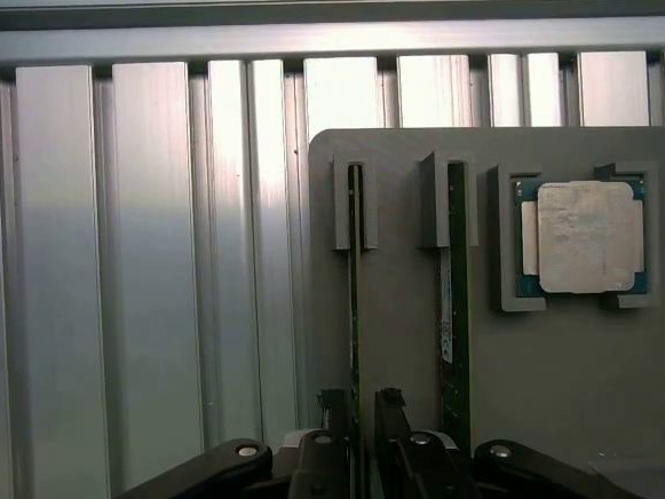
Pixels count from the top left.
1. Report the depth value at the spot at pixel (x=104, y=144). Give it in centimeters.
18.9 cm.
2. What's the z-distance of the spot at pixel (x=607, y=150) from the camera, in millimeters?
189 mm, roughly.
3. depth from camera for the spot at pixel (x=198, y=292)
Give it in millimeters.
Depth: 188 mm.
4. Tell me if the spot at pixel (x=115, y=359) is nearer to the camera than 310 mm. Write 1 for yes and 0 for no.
1
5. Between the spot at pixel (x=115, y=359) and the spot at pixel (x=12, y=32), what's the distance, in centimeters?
It's about 14.3 cm.
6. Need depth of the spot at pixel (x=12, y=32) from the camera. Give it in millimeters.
Its depth is about 185 mm.
